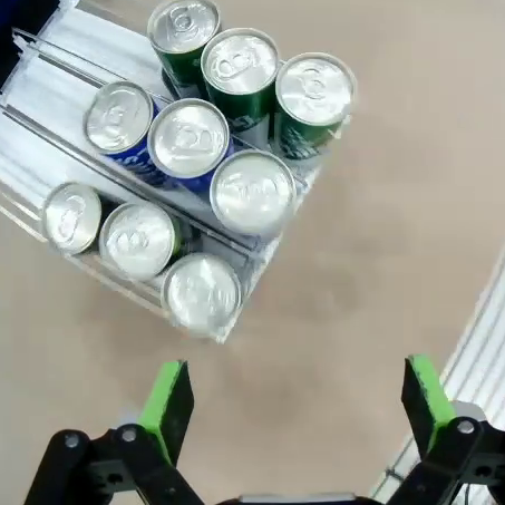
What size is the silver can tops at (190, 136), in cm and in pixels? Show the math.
Physical span ≈ 5.2 cm
Edges: (162, 170), (215, 107)
Span in the image = √((215 - 162)² + (170 - 107)²) = 82 px
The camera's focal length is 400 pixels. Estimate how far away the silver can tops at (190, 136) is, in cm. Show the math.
Depth = focal length · physical span / span in the image = 400 · 5.2 / 82 = 25.4 cm
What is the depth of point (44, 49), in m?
0.365
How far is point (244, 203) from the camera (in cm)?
23.9
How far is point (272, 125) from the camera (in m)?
0.316
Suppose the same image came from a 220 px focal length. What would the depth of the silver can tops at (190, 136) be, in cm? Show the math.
Depth = focal length · physical span / span in the image = 220 · 5.2 / 82 = 14.0 cm
